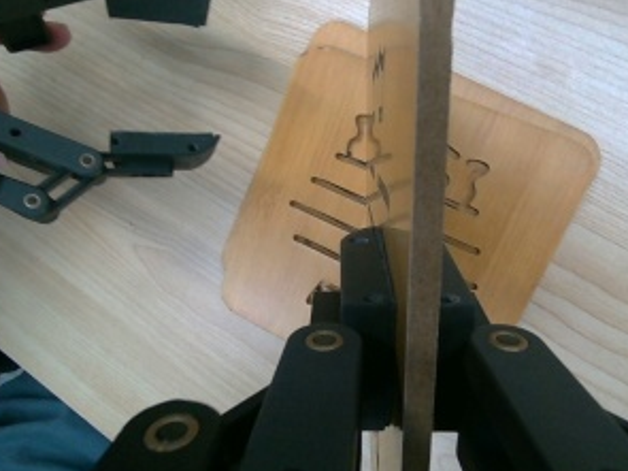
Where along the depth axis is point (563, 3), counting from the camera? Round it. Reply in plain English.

The depth is 18 cm.

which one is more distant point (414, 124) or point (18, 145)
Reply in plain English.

Point (18, 145) lies farther out.

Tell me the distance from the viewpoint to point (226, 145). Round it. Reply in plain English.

25 cm or so.

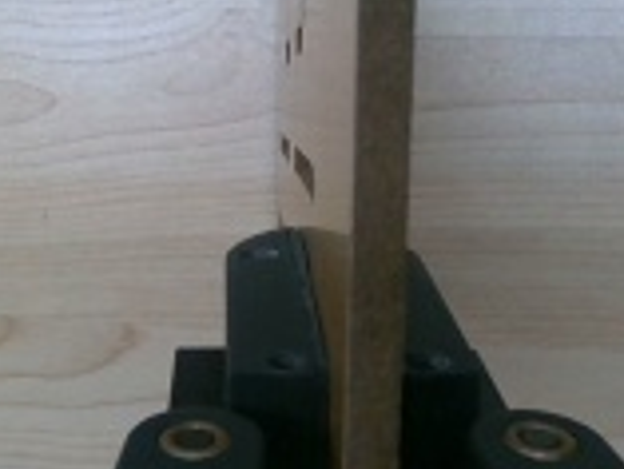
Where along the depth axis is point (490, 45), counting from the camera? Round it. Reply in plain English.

The depth is 19 cm.

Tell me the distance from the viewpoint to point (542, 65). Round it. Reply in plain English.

19 cm or so.

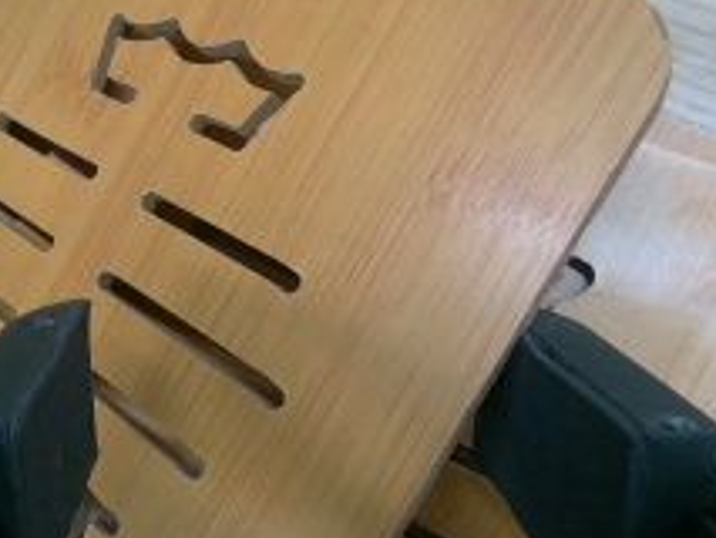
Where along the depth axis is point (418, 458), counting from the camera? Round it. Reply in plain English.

The depth is 9 cm.

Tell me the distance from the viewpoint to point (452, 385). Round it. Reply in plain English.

9 cm or so.

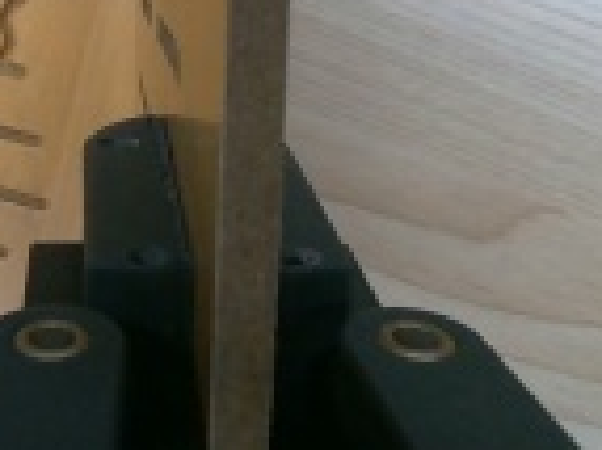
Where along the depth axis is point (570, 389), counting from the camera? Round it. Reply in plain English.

The depth is 23 cm.

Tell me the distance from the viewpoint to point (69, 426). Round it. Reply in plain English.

6 cm or so.

